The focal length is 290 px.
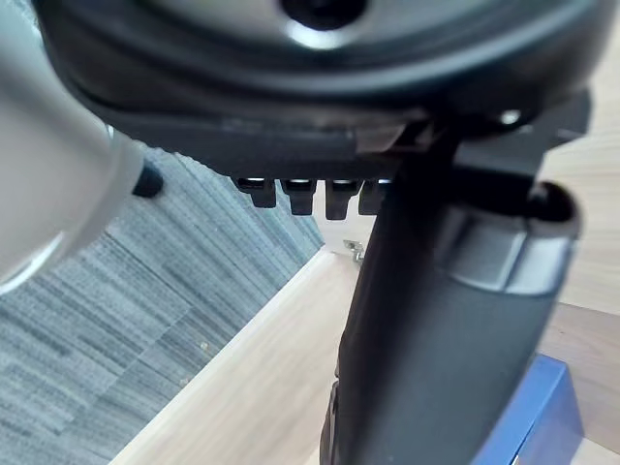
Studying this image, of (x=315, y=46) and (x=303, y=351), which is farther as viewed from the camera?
(x=303, y=351)

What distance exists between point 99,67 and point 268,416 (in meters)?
0.742

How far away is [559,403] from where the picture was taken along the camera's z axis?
365mm

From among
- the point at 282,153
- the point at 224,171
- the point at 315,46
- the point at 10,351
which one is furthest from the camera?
the point at 10,351

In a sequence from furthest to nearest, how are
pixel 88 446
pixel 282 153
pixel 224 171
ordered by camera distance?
pixel 88 446 > pixel 224 171 > pixel 282 153

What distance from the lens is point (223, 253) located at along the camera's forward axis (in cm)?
61.4

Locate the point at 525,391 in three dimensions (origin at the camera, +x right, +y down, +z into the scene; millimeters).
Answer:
(267, 189, 381)

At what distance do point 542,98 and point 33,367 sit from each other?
71.7 centimetres

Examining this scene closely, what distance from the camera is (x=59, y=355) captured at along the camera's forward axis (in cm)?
49.9

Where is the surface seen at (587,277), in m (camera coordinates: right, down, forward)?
(0.239, 0.026, 0.260)

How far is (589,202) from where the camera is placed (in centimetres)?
22.9

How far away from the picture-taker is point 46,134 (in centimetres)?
17.2

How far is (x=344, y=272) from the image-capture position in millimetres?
695

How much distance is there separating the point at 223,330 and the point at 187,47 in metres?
0.667

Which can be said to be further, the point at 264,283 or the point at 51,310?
the point at 264,283

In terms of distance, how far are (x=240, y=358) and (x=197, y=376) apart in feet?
0.349

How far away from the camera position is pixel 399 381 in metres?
0.049

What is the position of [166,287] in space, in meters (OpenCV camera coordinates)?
(-0.307, 0.077, 0.569)

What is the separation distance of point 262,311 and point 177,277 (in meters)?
0.195

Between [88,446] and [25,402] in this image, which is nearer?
[25,402]

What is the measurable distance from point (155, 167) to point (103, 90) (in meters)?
0.571

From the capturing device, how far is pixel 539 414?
0.358 meters

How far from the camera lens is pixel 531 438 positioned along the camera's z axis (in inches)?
13.62
